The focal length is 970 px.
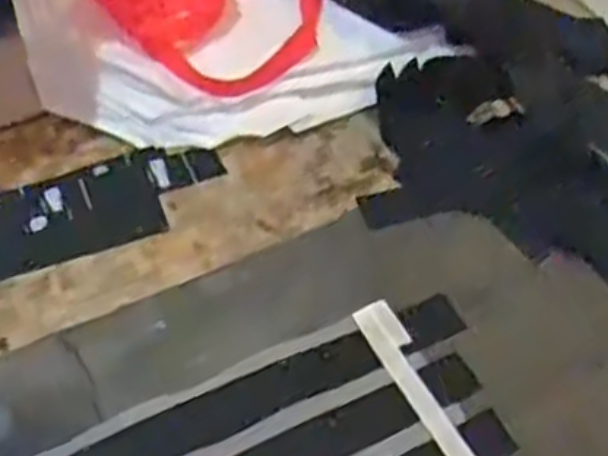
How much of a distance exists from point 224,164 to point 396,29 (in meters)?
0.150

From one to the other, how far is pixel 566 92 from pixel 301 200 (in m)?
0.185

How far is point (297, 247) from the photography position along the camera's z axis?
54.6cm

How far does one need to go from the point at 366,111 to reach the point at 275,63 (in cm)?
6.4

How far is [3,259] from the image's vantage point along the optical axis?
53.1 centimetres

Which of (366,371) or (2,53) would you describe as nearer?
(366,371)

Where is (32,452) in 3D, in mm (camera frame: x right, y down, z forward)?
(-127, 105, 457)

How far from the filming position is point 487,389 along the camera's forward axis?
48.3cm

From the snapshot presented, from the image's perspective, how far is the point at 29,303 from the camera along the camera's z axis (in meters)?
0.505

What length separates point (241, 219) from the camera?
0.555m

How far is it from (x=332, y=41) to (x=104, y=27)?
0.142 m

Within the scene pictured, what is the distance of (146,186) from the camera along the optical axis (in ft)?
1.850

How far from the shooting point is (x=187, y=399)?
483 mm

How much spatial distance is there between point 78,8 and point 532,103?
0.287m

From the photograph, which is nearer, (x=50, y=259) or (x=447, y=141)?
(x=50, y=259)

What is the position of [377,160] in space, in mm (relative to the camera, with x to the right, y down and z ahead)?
(45, -41, 590)

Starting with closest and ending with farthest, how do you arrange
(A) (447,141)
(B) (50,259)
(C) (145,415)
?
1. (C) (145,415)
2. (B) (50,259)
3. (A) (447,141)

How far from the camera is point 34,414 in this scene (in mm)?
468

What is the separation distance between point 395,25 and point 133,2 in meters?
0.170

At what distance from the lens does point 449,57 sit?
0.619 m

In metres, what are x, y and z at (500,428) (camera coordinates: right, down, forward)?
(0.096, 0.098, 0.470)

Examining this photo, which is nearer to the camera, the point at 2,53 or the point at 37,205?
the point at 37,205

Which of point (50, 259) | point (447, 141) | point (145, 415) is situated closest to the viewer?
point (145, 415)
